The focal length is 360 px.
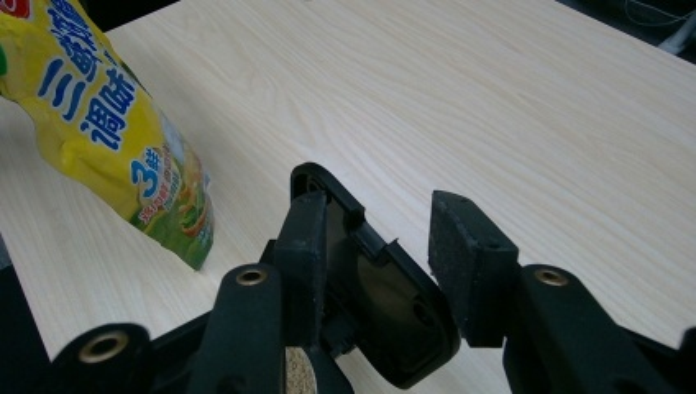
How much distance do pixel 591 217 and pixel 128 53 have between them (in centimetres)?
48.0

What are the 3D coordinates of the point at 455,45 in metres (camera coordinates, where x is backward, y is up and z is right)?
(-0.388, 0.165, 0.118)

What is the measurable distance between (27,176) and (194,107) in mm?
151

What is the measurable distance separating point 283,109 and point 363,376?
241 mm

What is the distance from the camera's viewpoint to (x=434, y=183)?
29.7 cm

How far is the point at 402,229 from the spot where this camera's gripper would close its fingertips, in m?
0.167

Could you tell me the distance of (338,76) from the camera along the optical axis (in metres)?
0.365

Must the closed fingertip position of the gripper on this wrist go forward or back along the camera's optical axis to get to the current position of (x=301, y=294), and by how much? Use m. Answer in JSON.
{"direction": "back", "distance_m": 0.037}

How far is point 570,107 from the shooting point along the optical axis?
0.339m

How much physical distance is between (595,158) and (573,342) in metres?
0.317

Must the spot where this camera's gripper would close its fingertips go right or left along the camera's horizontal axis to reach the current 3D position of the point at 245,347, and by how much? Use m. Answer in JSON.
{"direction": "left", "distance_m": 0.024}

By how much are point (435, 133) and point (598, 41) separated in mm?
234

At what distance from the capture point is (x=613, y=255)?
26.2cm

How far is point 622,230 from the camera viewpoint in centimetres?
27.2

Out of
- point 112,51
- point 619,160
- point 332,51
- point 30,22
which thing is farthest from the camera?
point 332,51

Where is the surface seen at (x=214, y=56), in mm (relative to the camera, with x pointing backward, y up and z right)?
(-384, 151, -144)

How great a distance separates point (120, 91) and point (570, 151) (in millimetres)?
340

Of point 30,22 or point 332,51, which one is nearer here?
point 30,22

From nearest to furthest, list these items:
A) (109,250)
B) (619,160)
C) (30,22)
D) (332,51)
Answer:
1. (30,22)
2. (109,250)
3. (619,160)
4. (332,51)

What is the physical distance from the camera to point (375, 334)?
139mm

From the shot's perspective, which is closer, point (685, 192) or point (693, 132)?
point (685, 192)

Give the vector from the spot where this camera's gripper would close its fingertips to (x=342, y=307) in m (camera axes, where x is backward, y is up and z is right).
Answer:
(-0.035, -0.039, -0.011)

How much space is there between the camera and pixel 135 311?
0.807ft

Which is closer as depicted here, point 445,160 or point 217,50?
point 445,160

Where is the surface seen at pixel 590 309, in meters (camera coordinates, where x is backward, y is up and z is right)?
(-0.060, -0.019, 0.041)

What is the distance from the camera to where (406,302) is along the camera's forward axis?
10.6 cm

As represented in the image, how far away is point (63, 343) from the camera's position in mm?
235
